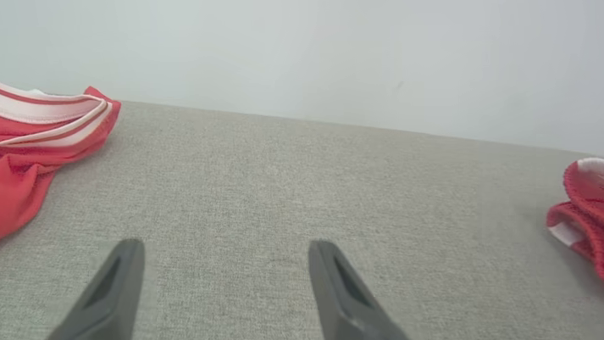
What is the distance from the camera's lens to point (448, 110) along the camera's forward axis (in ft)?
2.267

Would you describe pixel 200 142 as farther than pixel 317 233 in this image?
Yes

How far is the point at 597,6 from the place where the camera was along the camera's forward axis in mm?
657

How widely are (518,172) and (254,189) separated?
25.2 cm

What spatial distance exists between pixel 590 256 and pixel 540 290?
0.204 feet

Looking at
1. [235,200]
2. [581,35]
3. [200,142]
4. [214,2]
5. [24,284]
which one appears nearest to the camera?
[24,284]

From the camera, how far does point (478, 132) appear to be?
0.715 metres

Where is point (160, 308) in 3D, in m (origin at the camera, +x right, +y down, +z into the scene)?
(-0.068, 0.067, 0.187)

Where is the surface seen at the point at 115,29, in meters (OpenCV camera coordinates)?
(-0.253, -0.195, 0.559)

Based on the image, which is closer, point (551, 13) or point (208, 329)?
point (208, 329)

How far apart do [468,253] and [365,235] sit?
0.065m

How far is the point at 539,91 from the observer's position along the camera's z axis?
0.700 meters

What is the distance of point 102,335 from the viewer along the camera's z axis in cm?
7.1

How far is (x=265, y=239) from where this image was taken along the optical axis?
0.246 meters

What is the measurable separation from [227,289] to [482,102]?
592 millimetres

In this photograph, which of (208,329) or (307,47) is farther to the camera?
(307,47)

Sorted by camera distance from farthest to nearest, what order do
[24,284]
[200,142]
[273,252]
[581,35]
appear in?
[581,35] → [200,142] → [273,252] → [24,284]

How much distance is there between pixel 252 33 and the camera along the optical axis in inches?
23.41

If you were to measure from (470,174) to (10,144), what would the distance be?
0.361 metres

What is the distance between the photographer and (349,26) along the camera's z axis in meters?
0.614

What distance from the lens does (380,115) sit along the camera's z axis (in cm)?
67.7

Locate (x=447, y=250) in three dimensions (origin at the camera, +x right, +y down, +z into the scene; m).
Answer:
(0.090, 0.051, 0.275)

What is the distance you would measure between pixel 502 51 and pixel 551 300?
1.603 ft
